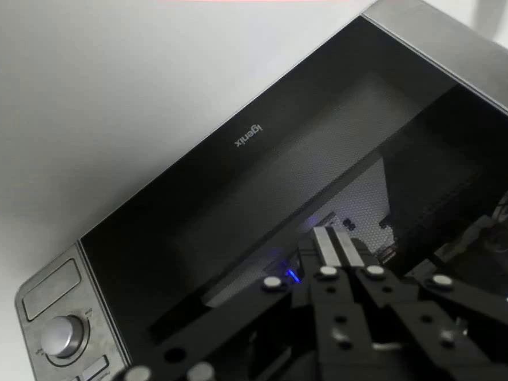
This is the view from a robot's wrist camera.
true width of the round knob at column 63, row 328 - 3.2 cm
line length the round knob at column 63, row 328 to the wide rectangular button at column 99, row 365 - 4.2 cm
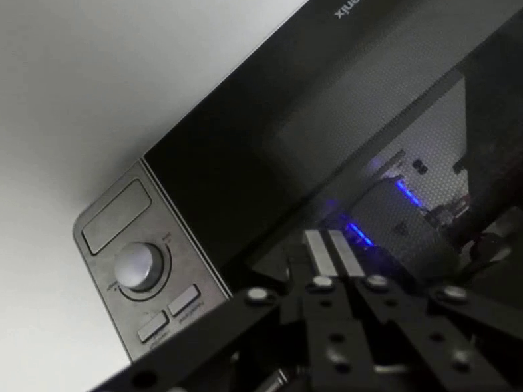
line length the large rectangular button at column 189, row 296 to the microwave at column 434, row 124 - 17.5 cm
